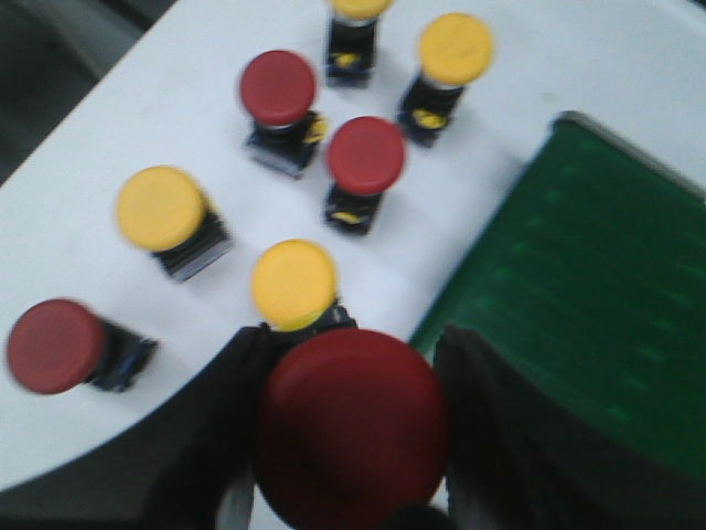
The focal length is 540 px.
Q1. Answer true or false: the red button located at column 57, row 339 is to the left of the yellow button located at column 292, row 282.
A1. true

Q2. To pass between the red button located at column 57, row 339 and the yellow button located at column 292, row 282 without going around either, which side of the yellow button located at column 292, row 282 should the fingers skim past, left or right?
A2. left

